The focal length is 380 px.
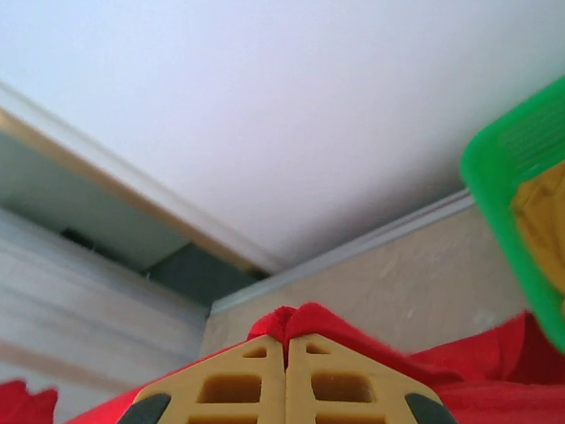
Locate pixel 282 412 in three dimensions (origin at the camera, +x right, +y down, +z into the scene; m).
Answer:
(0.000, 0.032, 0.059)

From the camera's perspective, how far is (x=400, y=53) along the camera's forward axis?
1.790ft

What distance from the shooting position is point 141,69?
0.621 meters

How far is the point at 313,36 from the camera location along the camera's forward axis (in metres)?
0.543

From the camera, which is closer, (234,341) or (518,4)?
(518,4)

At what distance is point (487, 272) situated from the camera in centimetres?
54.9

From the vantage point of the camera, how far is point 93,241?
357.6 centimetres

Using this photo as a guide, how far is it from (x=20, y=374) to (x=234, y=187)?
0.585 m

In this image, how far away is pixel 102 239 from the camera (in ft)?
11.662

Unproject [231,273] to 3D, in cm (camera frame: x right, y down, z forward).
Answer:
(-36.6, 43.9, 270.2)

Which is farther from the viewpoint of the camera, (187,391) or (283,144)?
(283,144)

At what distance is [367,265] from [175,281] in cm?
289.2

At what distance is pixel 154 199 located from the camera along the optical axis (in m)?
0.866

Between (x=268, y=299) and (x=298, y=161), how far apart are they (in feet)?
1.193

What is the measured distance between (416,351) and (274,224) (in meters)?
0.434

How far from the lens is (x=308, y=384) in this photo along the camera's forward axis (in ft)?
0.219

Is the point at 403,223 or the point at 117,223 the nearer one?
the point at 403,223

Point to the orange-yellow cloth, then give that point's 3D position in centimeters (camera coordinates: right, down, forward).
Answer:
(556, 235), at (34.5, 3.0, 46.6)
